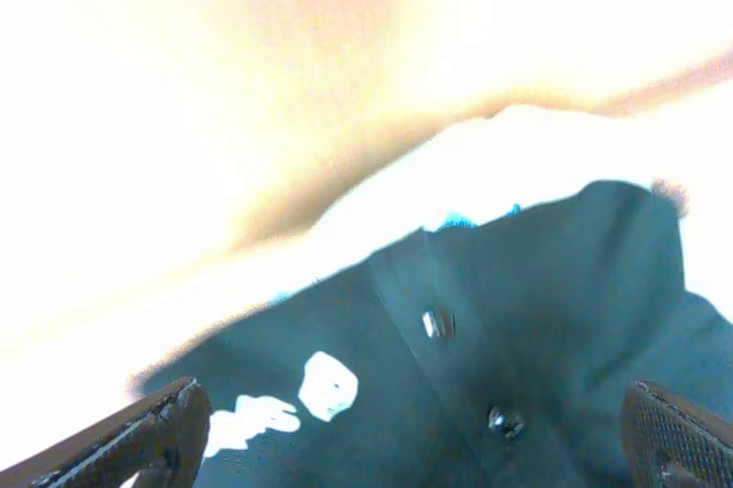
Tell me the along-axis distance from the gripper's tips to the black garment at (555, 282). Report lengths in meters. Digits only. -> 0.076
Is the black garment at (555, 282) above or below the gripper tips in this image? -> above
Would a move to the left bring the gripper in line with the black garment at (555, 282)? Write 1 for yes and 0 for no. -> 0
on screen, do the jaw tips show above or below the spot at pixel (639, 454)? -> above
